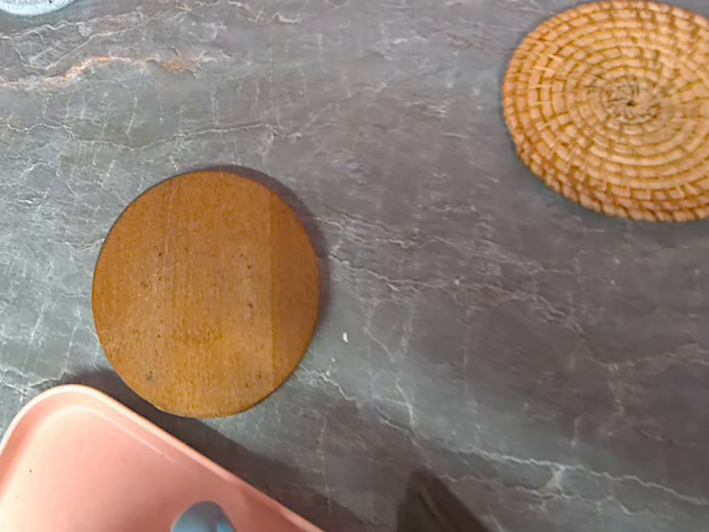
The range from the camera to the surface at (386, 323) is 284 millimeters.
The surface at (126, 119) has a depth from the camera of 303 millimeters.
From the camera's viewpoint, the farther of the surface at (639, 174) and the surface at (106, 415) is the surface at (639, 174).
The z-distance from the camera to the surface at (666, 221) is 302 millimeters.
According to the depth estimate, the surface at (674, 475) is 277 millimeters from the camera.
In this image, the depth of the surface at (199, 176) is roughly 285 millimeters.
